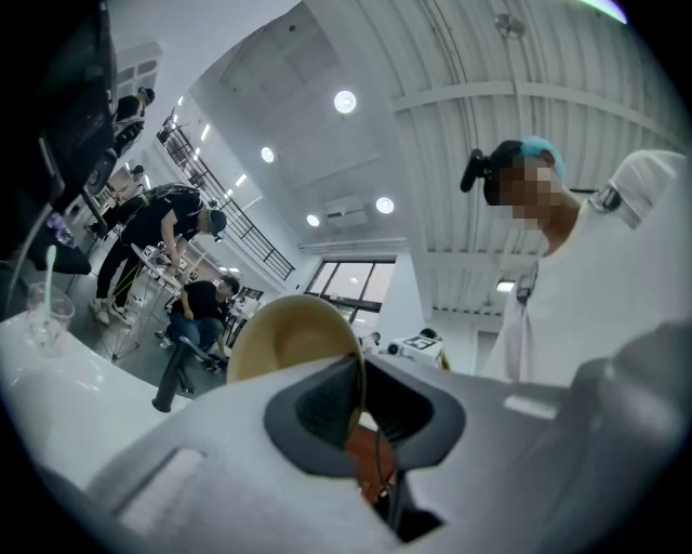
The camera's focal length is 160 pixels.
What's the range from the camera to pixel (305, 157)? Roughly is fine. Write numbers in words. Four hundred seventy-nine centimetres
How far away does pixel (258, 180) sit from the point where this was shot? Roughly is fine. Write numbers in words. Five hundred twenty-three centimetres
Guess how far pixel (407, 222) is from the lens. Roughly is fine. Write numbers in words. One hundred ninety-two centimetres
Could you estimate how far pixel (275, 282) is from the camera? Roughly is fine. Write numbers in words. Six hundred twenty-nine centimetres
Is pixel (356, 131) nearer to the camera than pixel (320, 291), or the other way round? Pixel (356, 131)
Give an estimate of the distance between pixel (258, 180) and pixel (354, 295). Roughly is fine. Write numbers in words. Five hundred seventy centimetres
